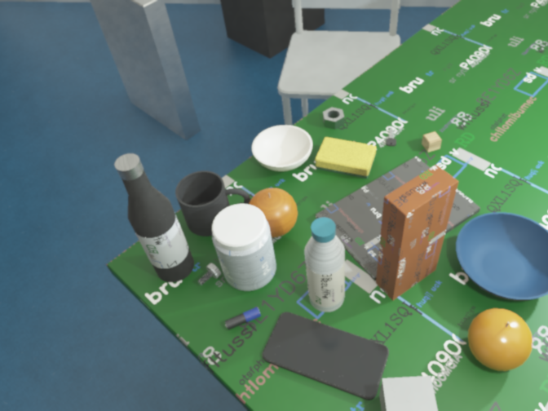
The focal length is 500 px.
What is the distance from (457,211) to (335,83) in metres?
1.110

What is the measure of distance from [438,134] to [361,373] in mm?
495

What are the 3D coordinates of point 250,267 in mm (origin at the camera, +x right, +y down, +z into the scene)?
(-32, 88, 700)

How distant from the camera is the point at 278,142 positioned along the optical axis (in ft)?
3.100

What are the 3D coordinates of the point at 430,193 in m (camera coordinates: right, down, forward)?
(0.187, -0.014, 0.581)

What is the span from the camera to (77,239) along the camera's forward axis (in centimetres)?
205.5

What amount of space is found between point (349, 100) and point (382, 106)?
0.069 metres

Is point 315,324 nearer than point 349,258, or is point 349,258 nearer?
point 315,324

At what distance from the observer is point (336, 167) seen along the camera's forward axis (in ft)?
2.882

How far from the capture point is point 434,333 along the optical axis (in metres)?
0.674

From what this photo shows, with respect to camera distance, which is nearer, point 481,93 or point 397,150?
point 397,150

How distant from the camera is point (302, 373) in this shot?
652 millimetres

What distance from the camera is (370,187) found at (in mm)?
845

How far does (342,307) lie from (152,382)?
3.675 feet

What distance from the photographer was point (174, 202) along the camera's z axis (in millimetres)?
2131

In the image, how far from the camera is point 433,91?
1.011 meters
